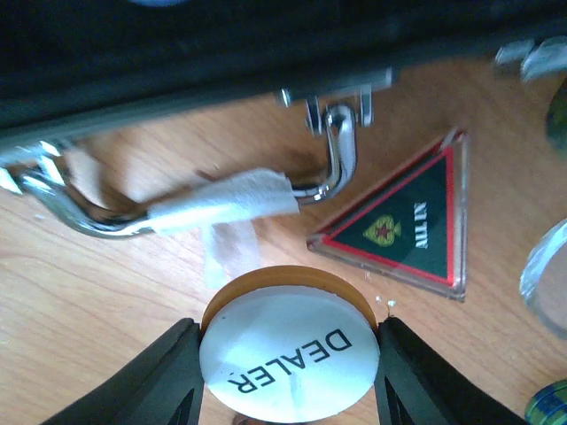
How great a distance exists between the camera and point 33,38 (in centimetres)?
10.6

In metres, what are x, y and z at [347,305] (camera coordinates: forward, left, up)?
(0.083, -0.015, -0.023)

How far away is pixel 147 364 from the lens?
6.5cm

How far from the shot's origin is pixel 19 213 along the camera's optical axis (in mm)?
135

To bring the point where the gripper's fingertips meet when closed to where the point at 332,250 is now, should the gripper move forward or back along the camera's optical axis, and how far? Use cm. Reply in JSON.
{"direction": "forward", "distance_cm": 4.2}

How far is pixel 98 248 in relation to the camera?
14.0 centimetres

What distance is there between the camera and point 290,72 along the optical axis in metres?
0.09

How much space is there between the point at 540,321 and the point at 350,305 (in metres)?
0.12

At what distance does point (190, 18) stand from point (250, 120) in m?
0.04

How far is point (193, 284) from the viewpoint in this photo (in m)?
0.15

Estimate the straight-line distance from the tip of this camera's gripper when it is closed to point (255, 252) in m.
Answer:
0.05

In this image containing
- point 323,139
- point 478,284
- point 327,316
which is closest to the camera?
point 327,316

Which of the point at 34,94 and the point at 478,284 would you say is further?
the point at 478,284

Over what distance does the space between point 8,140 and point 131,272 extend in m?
0.07

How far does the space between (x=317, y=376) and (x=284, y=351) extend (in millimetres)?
12

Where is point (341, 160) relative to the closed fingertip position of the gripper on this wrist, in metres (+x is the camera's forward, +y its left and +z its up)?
(0.014, -0.017, 0.050)

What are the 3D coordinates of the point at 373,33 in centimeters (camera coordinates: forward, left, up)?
(7.8, -2.0, 4.0)

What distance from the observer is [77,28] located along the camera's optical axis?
105mm

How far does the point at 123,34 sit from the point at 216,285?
0.316 ft

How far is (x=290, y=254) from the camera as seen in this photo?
0.14 meters

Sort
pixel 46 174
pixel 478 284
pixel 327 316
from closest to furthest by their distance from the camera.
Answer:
pixel 327 316 < pixel 46 174 < pixel 478 284

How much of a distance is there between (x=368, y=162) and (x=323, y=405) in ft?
0.27

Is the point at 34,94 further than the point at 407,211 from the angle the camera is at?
No

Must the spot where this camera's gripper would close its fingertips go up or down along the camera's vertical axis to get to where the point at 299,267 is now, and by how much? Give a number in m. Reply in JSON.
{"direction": "up", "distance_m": 0.020}

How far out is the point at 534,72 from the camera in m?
0.09

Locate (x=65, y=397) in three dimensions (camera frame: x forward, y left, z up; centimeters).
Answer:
(17.0, 10.9, -9.2)

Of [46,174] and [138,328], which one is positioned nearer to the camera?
[46,174]
